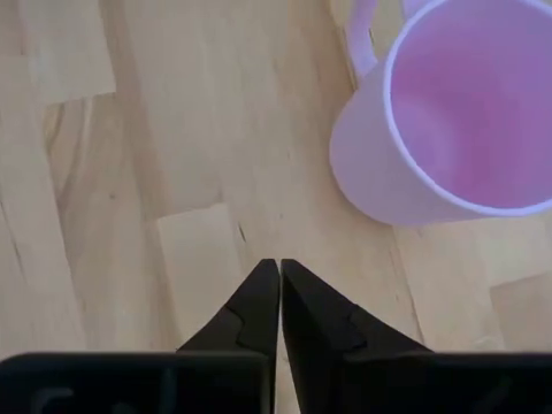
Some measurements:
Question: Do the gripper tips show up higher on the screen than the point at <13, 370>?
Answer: yes

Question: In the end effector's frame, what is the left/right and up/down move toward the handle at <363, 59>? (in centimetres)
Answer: 5.8 cm right, 6.2 cm up

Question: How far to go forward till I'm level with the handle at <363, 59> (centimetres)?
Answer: 14.3 cm

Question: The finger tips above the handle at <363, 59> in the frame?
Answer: no

